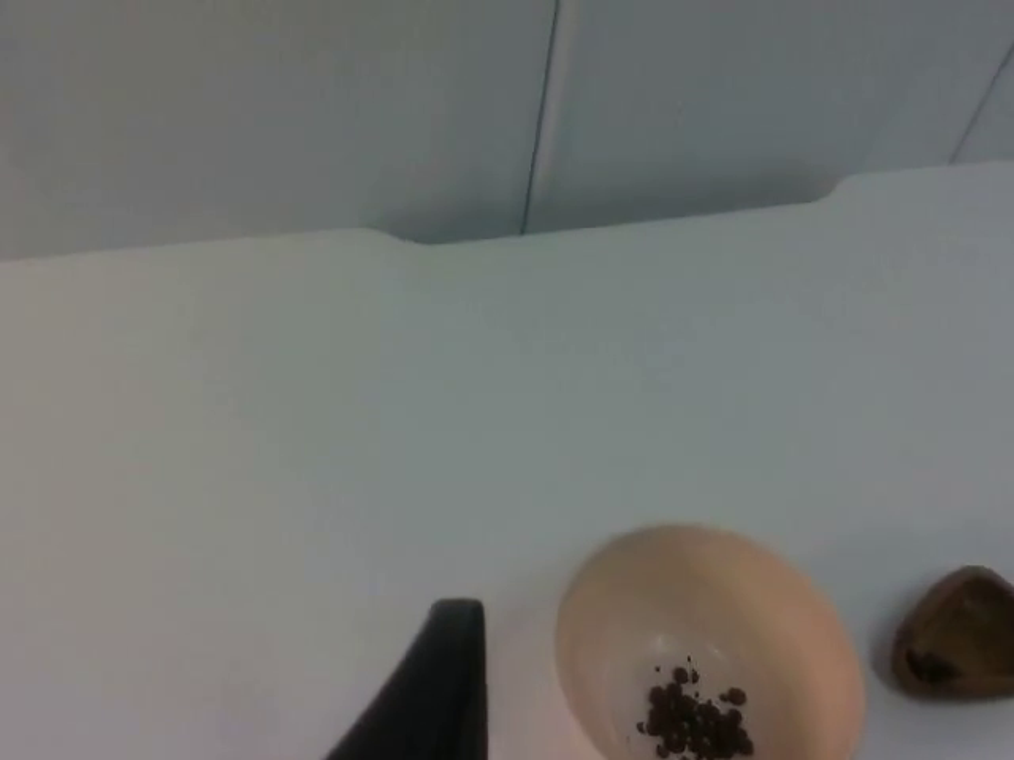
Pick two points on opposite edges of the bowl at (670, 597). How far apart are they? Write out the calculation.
Real size ~ 14.0 cm
Edge pixels: (556, 642), (850, 642)
Apparent size = 850 - 556 = 294 px
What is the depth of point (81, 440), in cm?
57.2
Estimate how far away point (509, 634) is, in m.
0.523
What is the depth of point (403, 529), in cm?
55.7
